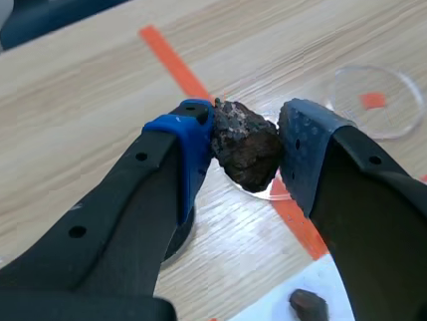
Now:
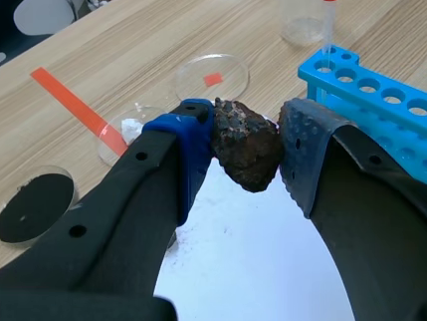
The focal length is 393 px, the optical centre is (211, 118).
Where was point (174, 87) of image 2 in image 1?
[325, 96]
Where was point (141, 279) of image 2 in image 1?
on the gripper
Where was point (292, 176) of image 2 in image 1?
on the gripper
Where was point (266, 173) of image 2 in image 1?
on the gripper
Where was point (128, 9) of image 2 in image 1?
out of view
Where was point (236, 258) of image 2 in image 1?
out of view
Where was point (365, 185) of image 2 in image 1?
on the gripper
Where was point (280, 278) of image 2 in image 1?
out of view
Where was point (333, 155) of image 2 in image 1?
on the gripper
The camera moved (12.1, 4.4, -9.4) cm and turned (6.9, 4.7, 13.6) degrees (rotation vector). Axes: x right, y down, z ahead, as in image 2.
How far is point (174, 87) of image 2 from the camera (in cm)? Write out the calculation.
Match in image 1: (325, 96)
Lens distortion: small
Corrected for the turn = (325, 96) rotated by (-6.9, -4.7, -13.6) degrees = (288, 121)
Parallax in x = 288 - 174 = 114 px
Pixels from centre = 288 - 211 = 77 px
Depth = (focal length * move right - pixels from centre * move ahead) / parallax = (393 * 12.1 - 77 * (-9.4)) / 114 = (4755.3 - (-723.8)) / 114 = 5479.1 / 114 = 48.1 cm
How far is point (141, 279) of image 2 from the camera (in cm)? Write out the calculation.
Match in image 1: it moves with the camera, so can't triangulate
Depth by eye: about 9.5 cm
